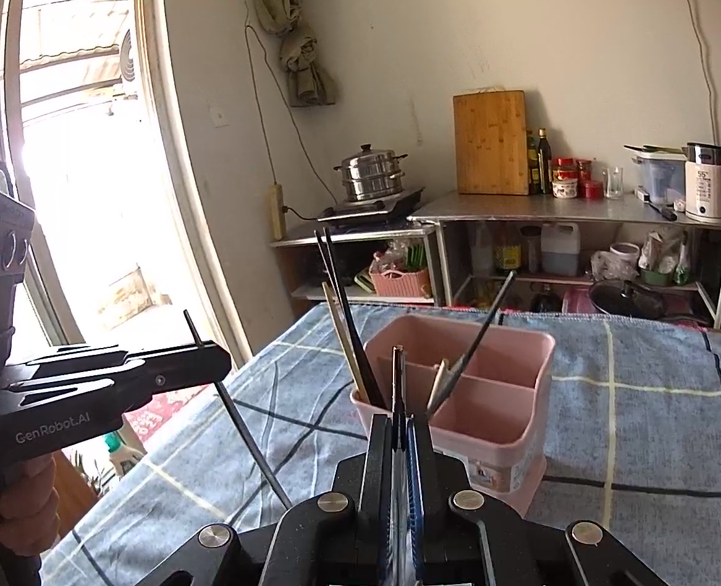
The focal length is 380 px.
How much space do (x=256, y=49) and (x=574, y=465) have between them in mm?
1790

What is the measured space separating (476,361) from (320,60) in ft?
5.911

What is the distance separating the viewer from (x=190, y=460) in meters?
0.410

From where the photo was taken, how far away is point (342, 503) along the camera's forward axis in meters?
0.071

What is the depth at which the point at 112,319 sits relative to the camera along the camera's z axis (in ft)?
10.894

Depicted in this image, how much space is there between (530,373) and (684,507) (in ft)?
0.636

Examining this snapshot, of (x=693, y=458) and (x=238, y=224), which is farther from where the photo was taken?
(x=238, y=224)

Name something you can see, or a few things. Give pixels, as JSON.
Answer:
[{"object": "window", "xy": [64, 151]}]

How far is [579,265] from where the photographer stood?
4.322ft

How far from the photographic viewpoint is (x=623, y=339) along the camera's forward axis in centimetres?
42.6

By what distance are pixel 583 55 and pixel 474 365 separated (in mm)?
1463

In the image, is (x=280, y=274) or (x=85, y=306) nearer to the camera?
(x=280, y=274)

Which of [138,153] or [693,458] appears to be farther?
[138,153]

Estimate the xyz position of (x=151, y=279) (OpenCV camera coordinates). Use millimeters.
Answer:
(-2209, -193, 3593)

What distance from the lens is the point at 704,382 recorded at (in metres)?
0.305

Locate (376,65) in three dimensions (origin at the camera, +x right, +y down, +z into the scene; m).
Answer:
(0.050, -1.044, 1.516)

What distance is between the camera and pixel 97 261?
10.261 ft

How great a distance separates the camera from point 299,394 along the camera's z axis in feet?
1.615
